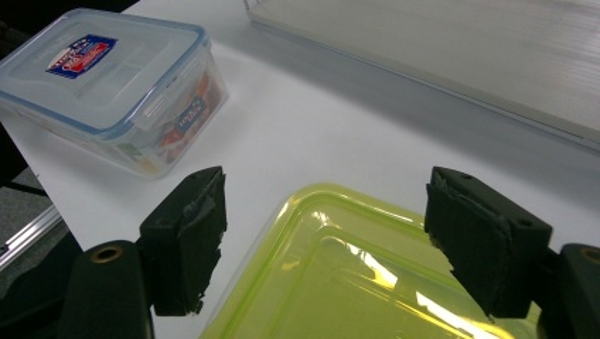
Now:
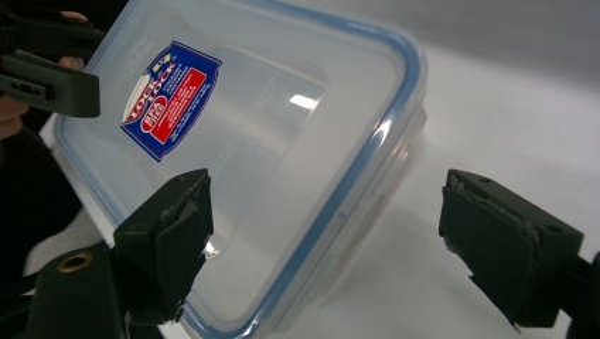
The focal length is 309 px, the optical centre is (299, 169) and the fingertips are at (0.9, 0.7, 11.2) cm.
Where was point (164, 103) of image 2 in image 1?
[80, 57]
